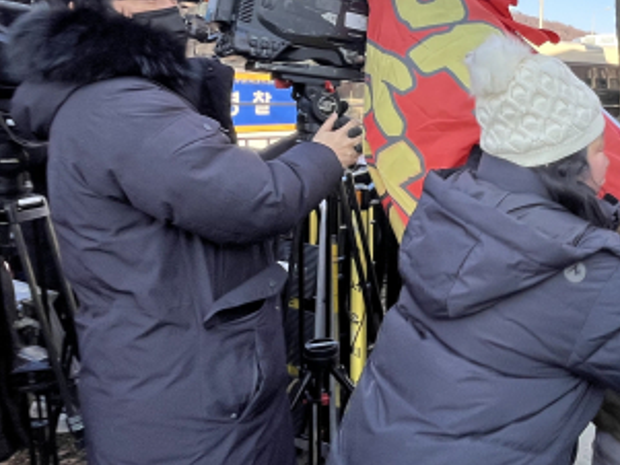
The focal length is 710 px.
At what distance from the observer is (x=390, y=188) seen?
200cm

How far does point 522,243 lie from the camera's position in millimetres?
1254

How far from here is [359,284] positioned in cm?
302

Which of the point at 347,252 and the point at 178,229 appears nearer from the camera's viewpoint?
the point at 178,229

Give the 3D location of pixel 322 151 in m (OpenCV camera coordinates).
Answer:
(0.03, -0.20, 1.75)

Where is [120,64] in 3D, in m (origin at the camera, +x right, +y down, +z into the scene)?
(-0.41, -0.37, 1.61)

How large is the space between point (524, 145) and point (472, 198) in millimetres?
149

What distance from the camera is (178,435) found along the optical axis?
1.67 meters

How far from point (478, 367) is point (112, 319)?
82 cm

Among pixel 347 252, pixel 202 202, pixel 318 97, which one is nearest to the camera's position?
pixel 202 202

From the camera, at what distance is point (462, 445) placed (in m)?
1.40

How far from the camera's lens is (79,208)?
1660mm

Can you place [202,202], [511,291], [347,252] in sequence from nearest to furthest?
[511,291] → [202,202] → [347,252]

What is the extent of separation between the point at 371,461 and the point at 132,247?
26.8 inches

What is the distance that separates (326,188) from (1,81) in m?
1.05

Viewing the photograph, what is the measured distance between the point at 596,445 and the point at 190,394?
1.11 metres

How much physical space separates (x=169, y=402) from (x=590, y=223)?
98cm

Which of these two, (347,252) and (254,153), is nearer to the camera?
(254,153)

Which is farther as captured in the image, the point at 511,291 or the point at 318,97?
the point at 318,97

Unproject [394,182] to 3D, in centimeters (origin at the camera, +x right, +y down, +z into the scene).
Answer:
(24, -14, 199)

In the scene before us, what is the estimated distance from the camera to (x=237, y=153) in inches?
63.2

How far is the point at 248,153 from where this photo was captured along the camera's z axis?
1.65 m

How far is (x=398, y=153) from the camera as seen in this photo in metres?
1.97
